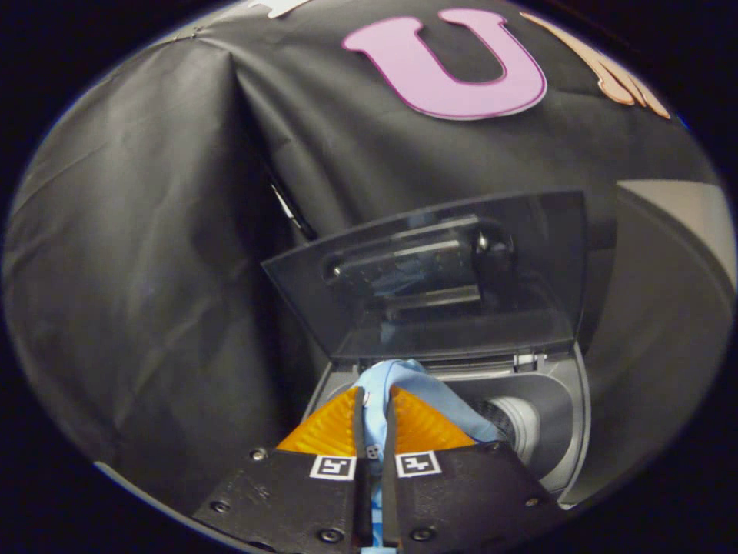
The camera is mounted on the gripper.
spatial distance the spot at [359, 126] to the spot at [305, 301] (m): 0.35
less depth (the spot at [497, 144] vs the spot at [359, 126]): spot at [497, 144]
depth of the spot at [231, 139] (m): 0.30
